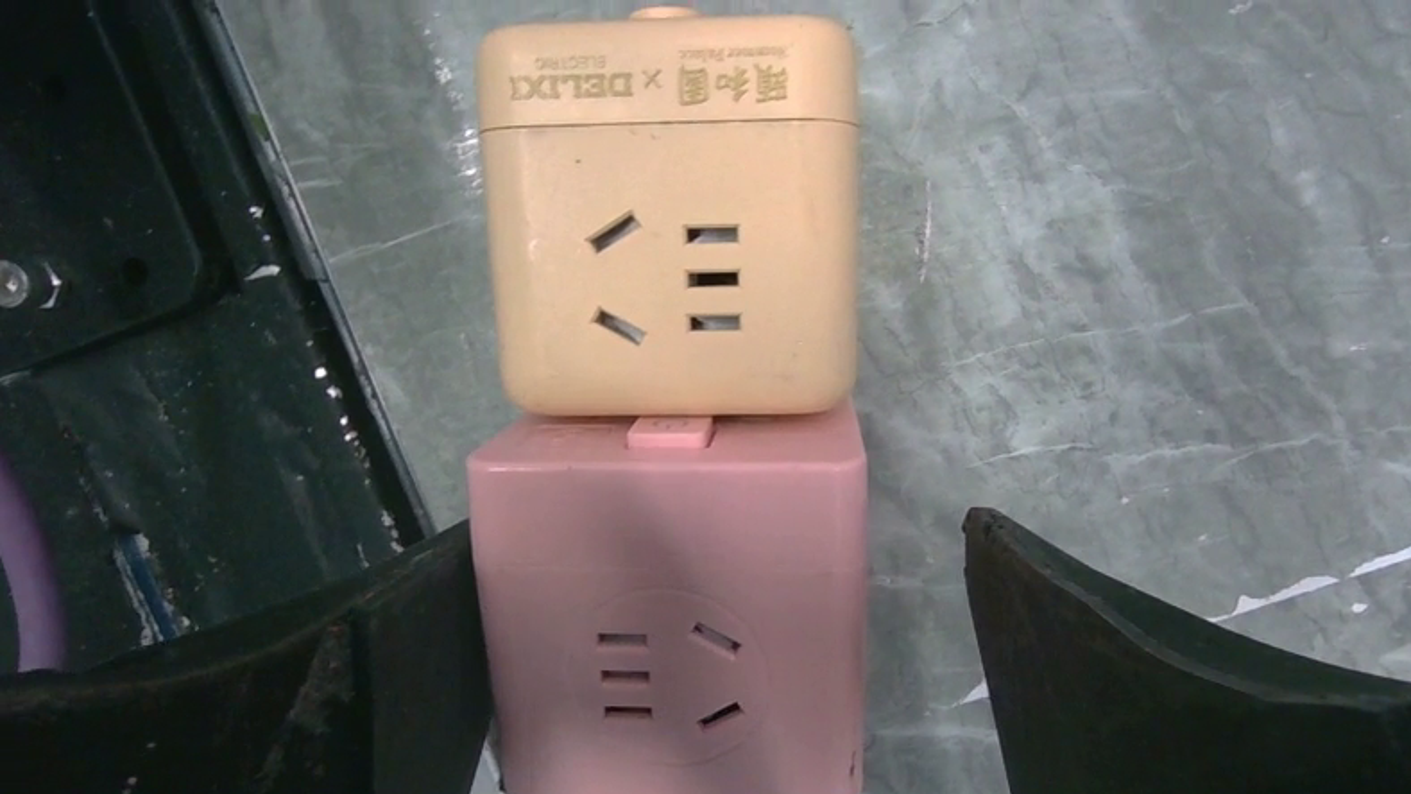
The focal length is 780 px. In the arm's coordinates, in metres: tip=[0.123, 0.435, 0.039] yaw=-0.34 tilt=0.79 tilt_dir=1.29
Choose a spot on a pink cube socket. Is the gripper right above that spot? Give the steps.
Pink cube socket: at (667, 529)
Going straight down, the gripper lands at: (743, 524)
Gap right in the image ≈ -0.008 m
Gap up in the image ≈ 0.007 m
Image right, in the arm's axes = (cos(yaw), sin(yaw)) = (cos(-0.34), sin(-0.34)) = (0.943, -0.333)
Image up, in the arm's axes = (-sin(yaw), cos(yaw)) = (0.333, 0.943)
Move = gap right × image right + gap up × image up = -0.008 × (0.943, -0.333) + 0.007 × (0.333, 0.943) = (-0.005, 0.009) m
Goal = tip + move = (0.123, 0.435) + (-0.005, 0.009) = (0.118, 0.444) m
Length of the move = √((-0.005)² + 0.009²) = 0.010 m
Lined up (within 0.02 m)? 0.010 < 0.02, so yes
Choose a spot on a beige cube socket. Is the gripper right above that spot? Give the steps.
Beige cube socket: at (672, 117)
Going straight down, the gripper lands at: (743, 524)
Gap right in the image ≈ -0.006 m
Gap up in the image ≈ 0.066 m
Image right, in the arm's axes = (cos(yaw), sin(yaw)) = (cos(-0.34), sin(-0.34)) = (0.943, -0.333)
Image up, in the arm's axes = (-sin(yaw), cos(yaw)) = (0.333, 0.943)
Move = gap right × image right + gap up × image up = -0.006 × (0.943, -0.333) + 0.066 × (0.333, 0.943) = (0.016, 0.064) m
Goal = tip + move = (0.123, 0.435) + (0.016, 0.064) = (0.139, 0.499) m
Length of the move = √(0.016² + 0.064²) = 0.066 m
Lined up (within 0.02 m)? 0.066 ≥ 0.02, so no
